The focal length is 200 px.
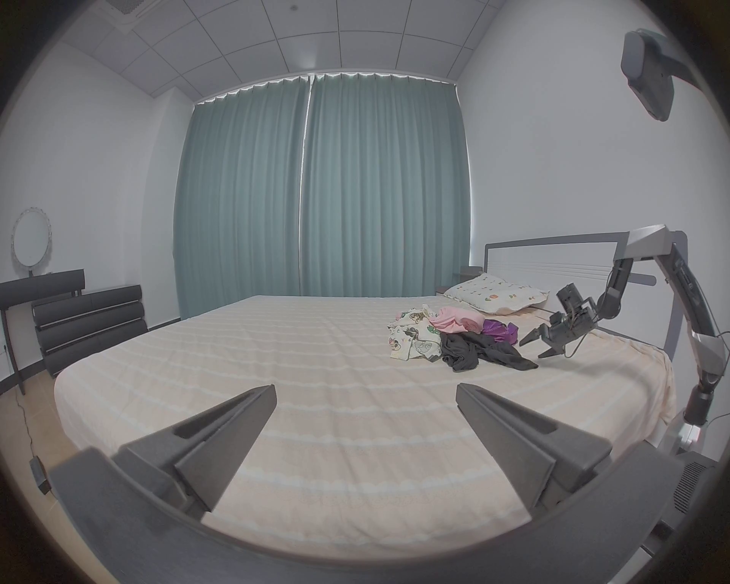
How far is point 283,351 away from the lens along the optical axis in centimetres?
56.2

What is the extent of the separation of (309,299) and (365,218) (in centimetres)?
93.7

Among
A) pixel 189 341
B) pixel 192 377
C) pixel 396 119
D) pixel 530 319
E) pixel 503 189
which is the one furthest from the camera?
pixel 396 119

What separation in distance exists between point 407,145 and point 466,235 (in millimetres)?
1097

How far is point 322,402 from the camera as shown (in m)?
0.355

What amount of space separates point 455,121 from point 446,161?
1.858ft

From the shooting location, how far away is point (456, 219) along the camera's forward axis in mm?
1826

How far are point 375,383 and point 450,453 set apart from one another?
225 mm

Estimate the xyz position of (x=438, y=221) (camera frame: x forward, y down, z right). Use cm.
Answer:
(183.6, -70.5, 74.4)

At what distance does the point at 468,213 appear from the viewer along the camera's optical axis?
5.899 feet

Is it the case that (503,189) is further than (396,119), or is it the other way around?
(396,119)

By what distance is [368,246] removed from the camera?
1.848 meters

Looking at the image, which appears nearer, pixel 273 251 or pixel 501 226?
pixel 501 226

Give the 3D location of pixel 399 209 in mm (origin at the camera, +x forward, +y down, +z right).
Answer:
(1794, -795, 339)

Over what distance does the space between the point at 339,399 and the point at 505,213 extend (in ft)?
5.530

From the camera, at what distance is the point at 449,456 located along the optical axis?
22.3 centimetres

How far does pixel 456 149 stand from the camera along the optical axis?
1.677 metres

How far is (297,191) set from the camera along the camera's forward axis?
68.18 inches

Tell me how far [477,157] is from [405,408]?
7.171 feet

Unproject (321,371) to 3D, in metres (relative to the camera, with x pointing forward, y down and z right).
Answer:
(0.470, 0.199, -0.108)

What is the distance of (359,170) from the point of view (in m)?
1.721

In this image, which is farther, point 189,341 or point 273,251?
point 273,251

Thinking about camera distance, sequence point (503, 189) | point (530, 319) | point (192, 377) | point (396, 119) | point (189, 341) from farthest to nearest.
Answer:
1. point (396, 119)
2. point (503, 189)
3. point (530, 319)
4. point (189, 341)
5. point (192, 377)
